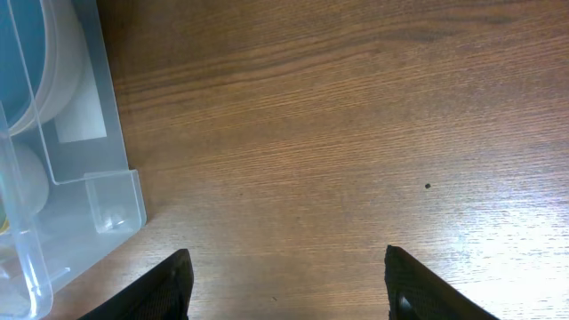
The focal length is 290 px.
Would lifting the container at (72, 204) straight up in the picture leave it on the right side of the image? no
If the camera had to dodge the blue bowl at (14, 103), which way should it dodge, left or right? right
If this photo were flipped top-to-bottom, on which side of centre would the container at (72, 204) be: left or right? left
